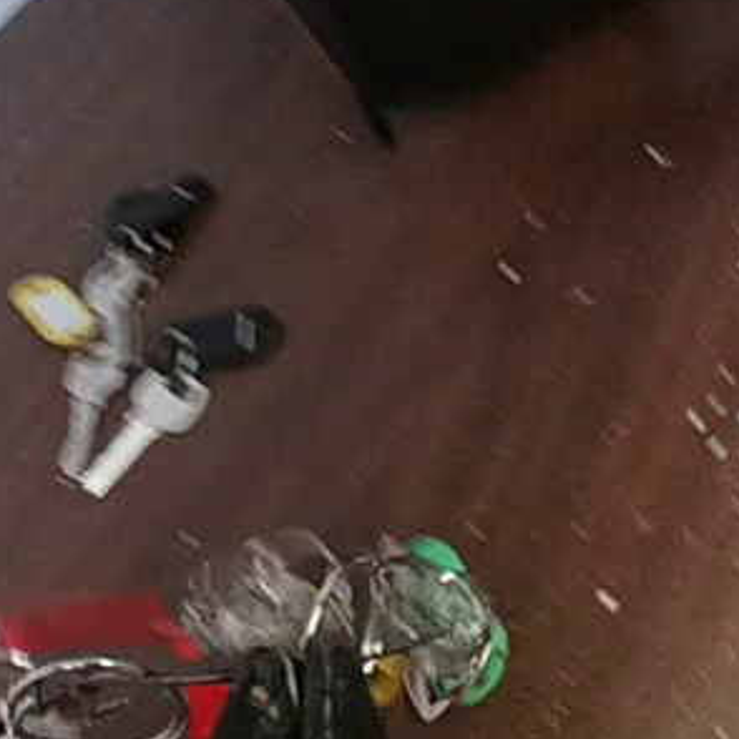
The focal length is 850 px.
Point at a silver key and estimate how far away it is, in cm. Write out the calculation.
Position in the image: (94, 375)
Edges: (58, 455), (107, 351)
Size in pixels = sqrt((107 - 58)^2 + (455 - 351)^2) = 115 px
Physical size ≈ 4.3 cm
Depth = focal length * physical size / size in pixels = 850 * 4.3 / 115 = 31.8 cm
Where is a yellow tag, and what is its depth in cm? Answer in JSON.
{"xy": [43, 297], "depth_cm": 33.6}
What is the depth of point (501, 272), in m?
0.265
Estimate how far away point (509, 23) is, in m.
0.267
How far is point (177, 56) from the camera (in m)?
0.425
